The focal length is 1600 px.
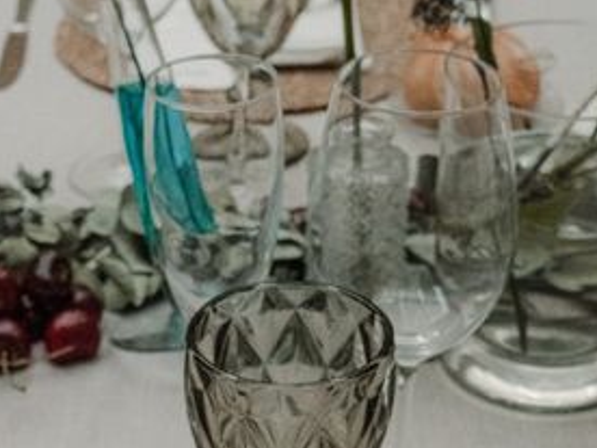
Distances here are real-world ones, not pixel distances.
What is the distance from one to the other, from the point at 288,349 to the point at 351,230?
0.11m

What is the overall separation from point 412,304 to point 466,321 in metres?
0.03

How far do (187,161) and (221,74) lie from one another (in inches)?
1.9

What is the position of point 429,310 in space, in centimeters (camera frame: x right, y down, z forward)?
(6, 4, 74)

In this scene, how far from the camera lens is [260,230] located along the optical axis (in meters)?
0.75

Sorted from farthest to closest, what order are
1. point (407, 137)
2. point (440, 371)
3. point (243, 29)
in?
1. point (243, 29)
2. point (440, 371)
3. point (407, 137)

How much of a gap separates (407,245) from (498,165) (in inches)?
2.7

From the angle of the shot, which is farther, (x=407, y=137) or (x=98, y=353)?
(x=98, y=353)

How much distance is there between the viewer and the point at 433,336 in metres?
0.72

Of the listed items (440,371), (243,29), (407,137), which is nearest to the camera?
(407,137)

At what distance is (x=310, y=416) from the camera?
23.2 inches

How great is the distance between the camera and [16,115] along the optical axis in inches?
41.6

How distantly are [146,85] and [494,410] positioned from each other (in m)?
0.24

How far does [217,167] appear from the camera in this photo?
2.45 ft

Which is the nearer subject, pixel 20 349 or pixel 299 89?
pixel 20 349

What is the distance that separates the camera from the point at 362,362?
0.64 metres

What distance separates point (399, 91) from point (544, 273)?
0.38 ft

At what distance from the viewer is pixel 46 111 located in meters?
1.06

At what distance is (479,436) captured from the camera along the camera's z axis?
78 centimetres

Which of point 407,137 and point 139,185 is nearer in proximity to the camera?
point 407,137

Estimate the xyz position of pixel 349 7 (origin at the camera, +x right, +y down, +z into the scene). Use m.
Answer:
(0.02, -0.11, 0.79)

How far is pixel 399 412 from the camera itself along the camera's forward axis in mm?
772

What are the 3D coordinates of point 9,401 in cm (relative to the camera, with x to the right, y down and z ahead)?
(-14, 9, 80)
